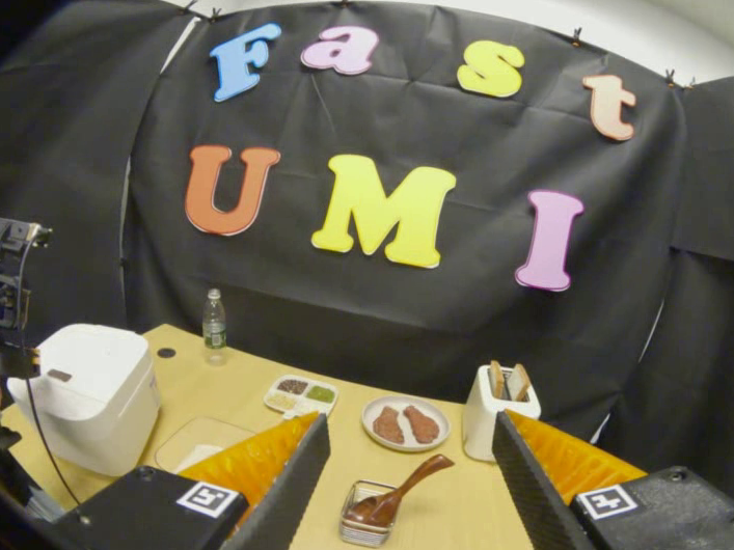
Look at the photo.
The z-distance from the camera to the wooden spoon @ 401,493 is 0.360 m.
The depth of the small metal basket @ 363,530 is 0.325 m.
The small metal basket @ 363,530 and the wooden spoon @ 401,493 sit about 0.087 m from each other.
Between point 238,417 and point 309,158, the one lying at greater depth is point 309,158.
By my estimate, point 303,50 is 0.836 m from the camera.
Point 238,417 lies at a distance from point 664,359 of about 1.149 m.
